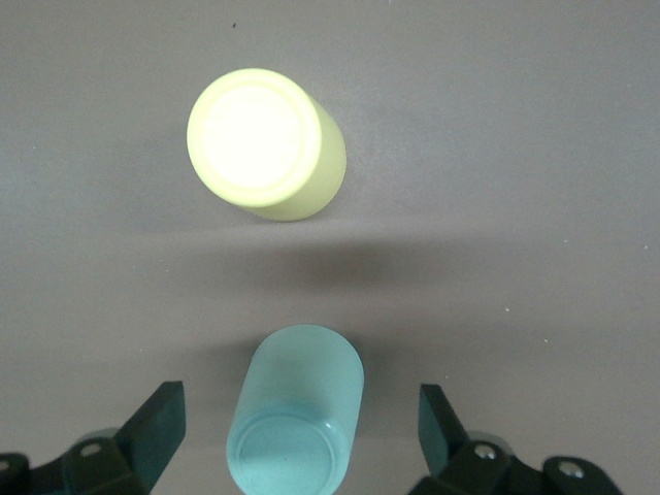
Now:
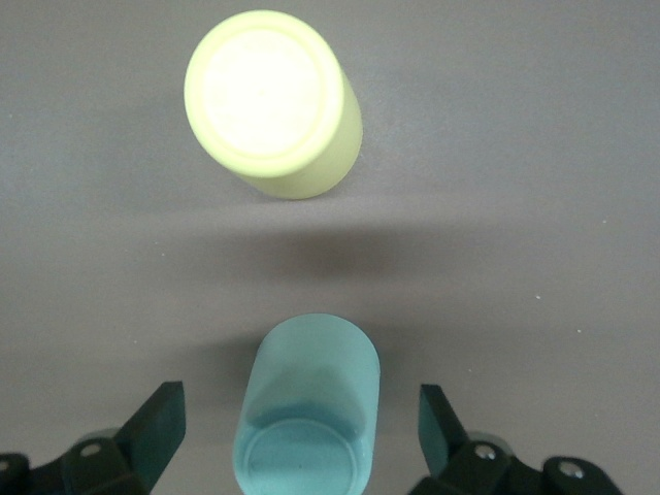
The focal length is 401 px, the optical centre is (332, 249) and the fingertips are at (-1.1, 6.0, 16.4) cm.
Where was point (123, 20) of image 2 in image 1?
[135, 64]
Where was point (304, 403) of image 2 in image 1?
[290, 403]
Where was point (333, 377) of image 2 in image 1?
[317, 381]
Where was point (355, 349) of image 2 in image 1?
[339, 356]
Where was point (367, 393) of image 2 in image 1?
[349, 395]
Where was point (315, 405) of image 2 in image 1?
[299, 405]
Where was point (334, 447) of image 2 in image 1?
[316, 442]
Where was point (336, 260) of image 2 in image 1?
[324, 275]
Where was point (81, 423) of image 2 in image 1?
[82, 422]
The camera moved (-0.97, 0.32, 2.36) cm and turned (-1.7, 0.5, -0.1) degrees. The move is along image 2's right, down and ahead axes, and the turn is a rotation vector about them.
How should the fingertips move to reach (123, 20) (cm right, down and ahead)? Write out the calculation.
In image 1: (135, 64)
Lens distortion: small
With the camera's turn undone = (135, 64) rotated by (1.7, -0.5, 0.1) degrees = (128, 48)
Shift in y = 48 - 20 = 28 px
Pixels from centre = 48 - 249 = -201 px
Depth = (focal length * move down - pixels from centre * move ahead) / shift = (401 * 0.32 - (-201) * 2.36) / 28 = (128.32 - (-474.36)) / 28 = 602.68 / 28 = 21.5 cm
Right of the camera ≈ -11.4 cm
Down from the camera ≈ -12.5 cm
Offset = (right, down, depth) - fingertips = (-11.4, -12.5, 21.5) - (-1.1, 6.0, 16.4) = (-10.3, -18.5, 5.1) cm
Is that point where the fingertips would close? no
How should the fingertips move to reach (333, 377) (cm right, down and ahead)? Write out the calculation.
In image 1: (317, 381)
Lens distortion: small
With the camera's turn undone = (317, 381) rotated by (1.7, -0.5, 0.1) degrees = (313, 368)
Shift in x = 313 - 333 = -20 px
Pixels from centre = 313 - 332 = -19 px
Depth = (focal length * move right - pixels from centre * move ahead) / shift = (401 * (-0.97) - (-19) * 2.36) / (-20) = (-388.97 - (-44.84)) / (-20) = -344.13 / (-20) = 17.2 cm
Right of the camera = (x - centre x) * depth / focal length = (333 - 332) * 17.2 / 401 = 0.0 cm
Down from the camera = (y - centre y) * depth / focal length = (377 - 249) * 17.2 / 401 = 5.5 cm
Offset = (right, down, depth) - fingertips = (0.0, 5.5, 17.2) - (-1.1, 6.0, 16.4) = (1.1, -0.5, 0.8) cm
Is that point where the fingertips would close? maybe
